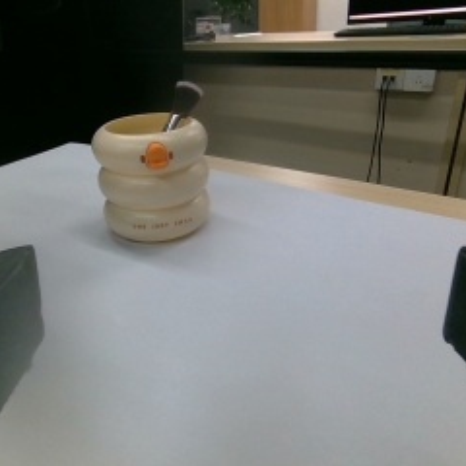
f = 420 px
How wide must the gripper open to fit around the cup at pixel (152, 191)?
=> Approx. 9.4 cm.
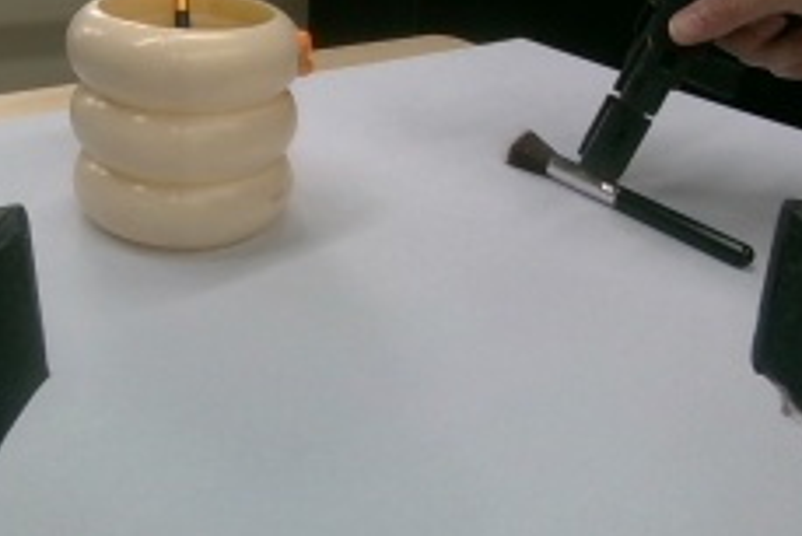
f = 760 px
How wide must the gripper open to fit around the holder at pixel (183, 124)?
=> Approx. 9.7 cm.
